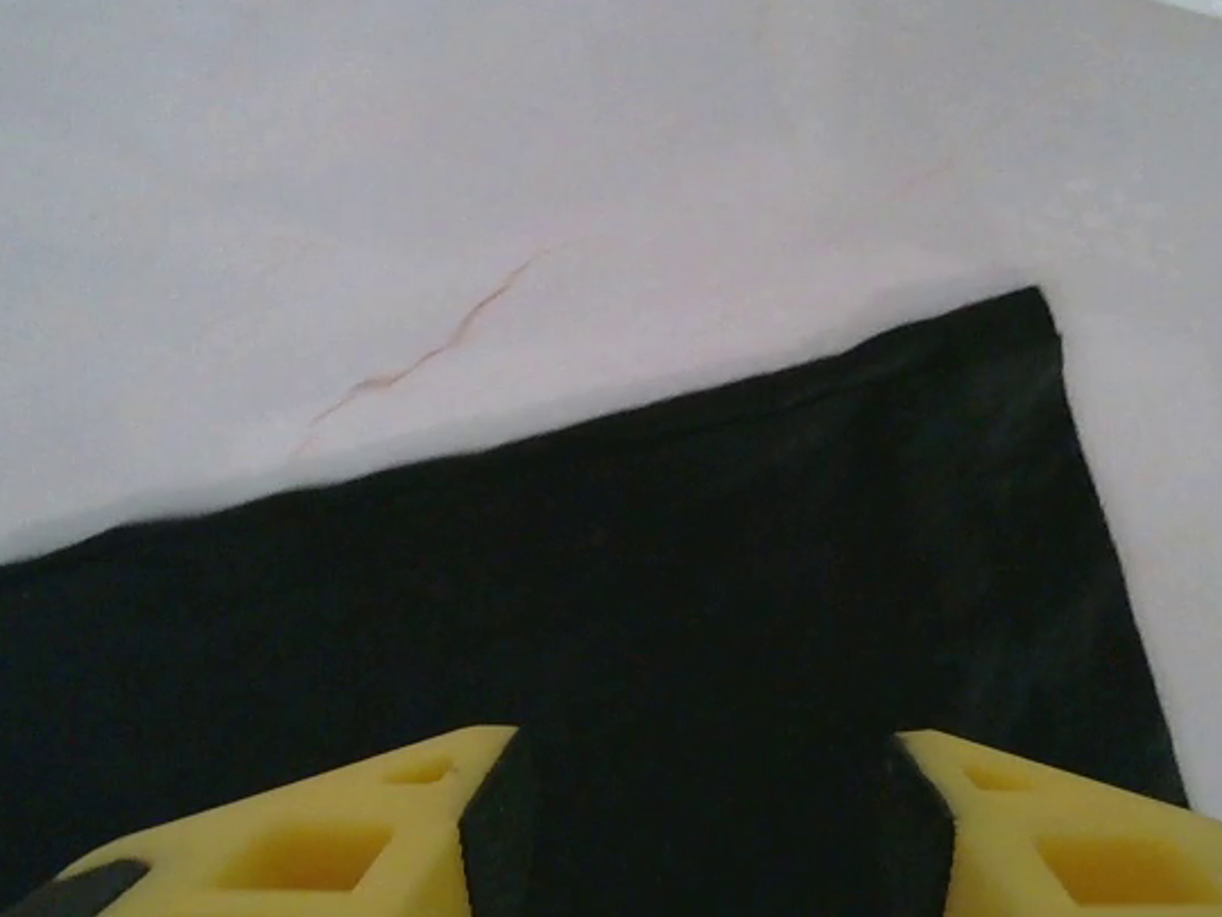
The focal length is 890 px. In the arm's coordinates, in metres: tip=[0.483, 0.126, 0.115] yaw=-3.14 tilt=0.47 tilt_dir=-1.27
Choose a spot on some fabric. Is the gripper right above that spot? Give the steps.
Fabric: at (741, 580)
Where the gripper would land: (770, 604)
Error right in the picture: about -0.007 m
Error up in the picture: about 0.005 m
Picture right, in the arm's axes = (cos(yaw), sin(yaw)) = (cos(-3.14), sin(-3.14)) = (-1.000, -0.002)
Picture up, in the arm's axes = (-sin(yaw), cos(yaw)) = (0.002, -1.000)
Move = error right * picture right + error up * picture up = -0.007 * (-1.000, -0.002) + 0.005 * (0.002, -1.000) = (0.007, -0.005) m
Target = tip + move = (0.483, 0.126) + (0.007, -0.005) = (0.490, 0.121) m
Distance to move = sqrt(0.007^2 + (-0.005)^2) = 0.009 m
Lined up (within 0.02 m)? 0.009 < 0.02, so yes
